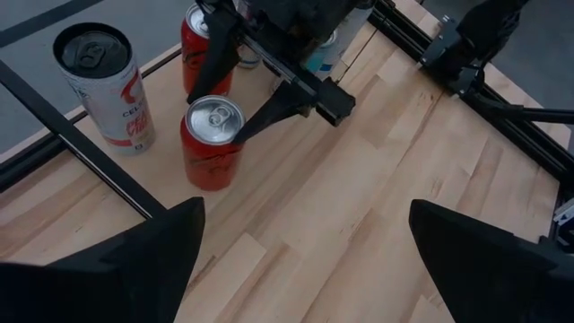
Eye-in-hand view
Q1. What's the distance to the red can at <213, 142> from the camera position (inches)? A rough figure will do.
A1. 10 in

Q2. camera-to-pixel <404, 65> minus camera-to-white-and-red can at <102, 85> (inches)? A rough figure will do.
A2. 16 in

Q3. Taking 25 in as the threshold, is pixel <302, 187> beyond it from the camera? True or false?
A3. False

Q4. Pixel <109, 226> — depth (inches)? A rough figure will do.
A4. 14 in

Q5. nearer the camera? pixel <437, 253> or pixel <377, 295>
A5. Pixel <437, 253>

Q6. Range to pixel <36, 30> (inches)? A rough figure will do.
A6. 50 in

Q7. What's the camera's distance to pixel <330, 302> (inches)? A rough figure will do.
A7. 16 in

